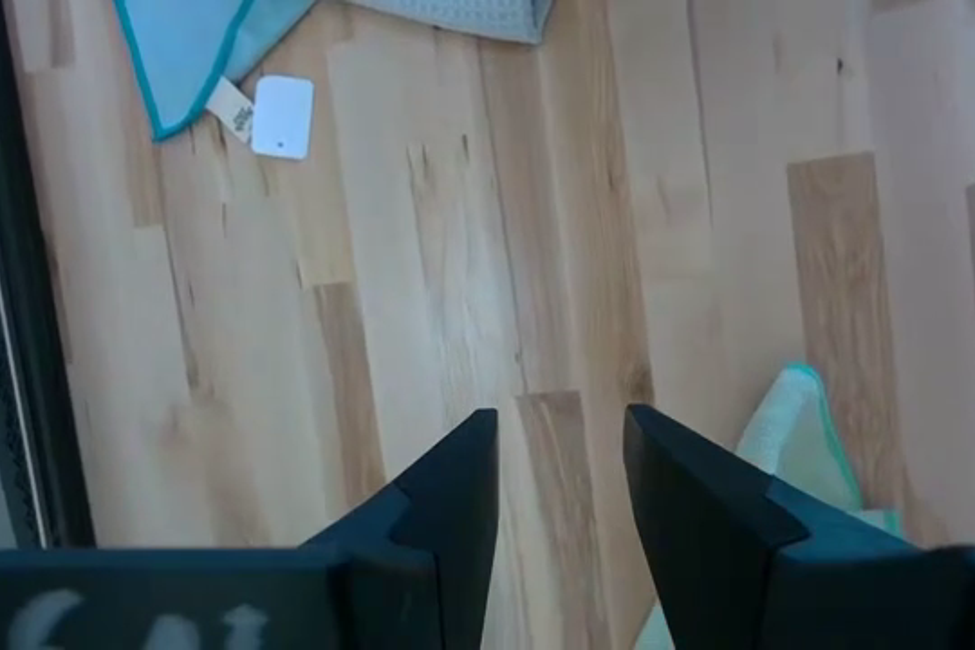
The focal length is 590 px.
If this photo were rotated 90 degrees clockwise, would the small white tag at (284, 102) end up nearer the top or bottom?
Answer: Top
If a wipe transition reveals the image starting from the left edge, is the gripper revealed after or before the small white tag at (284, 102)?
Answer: After
